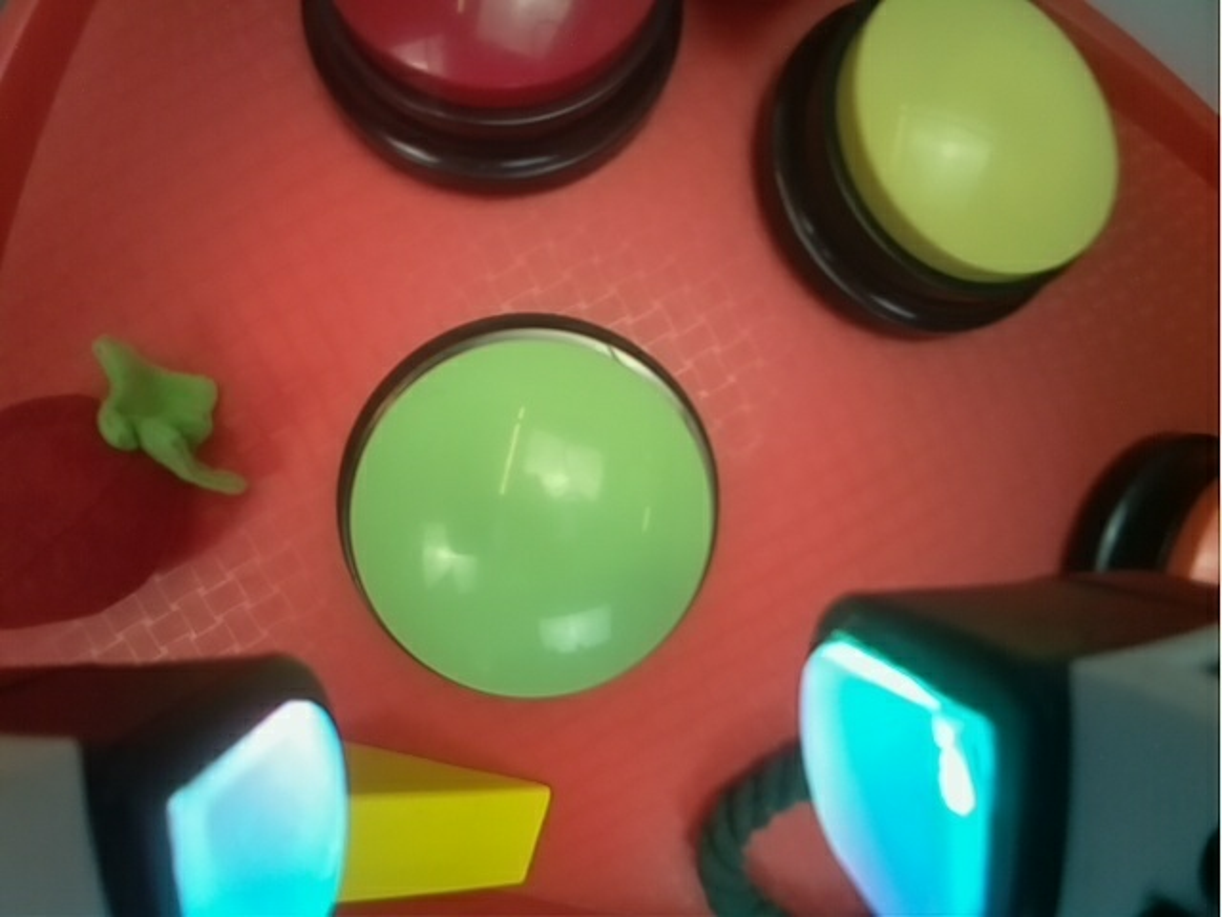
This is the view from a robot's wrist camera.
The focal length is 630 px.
Distance of the green button seen at (531, 501) from the lens?
=> It's 12.1 cm away.
To pick up the green button seen at (531, 501), how wide is it across?
=> About 7.2 cm, judging by the image.
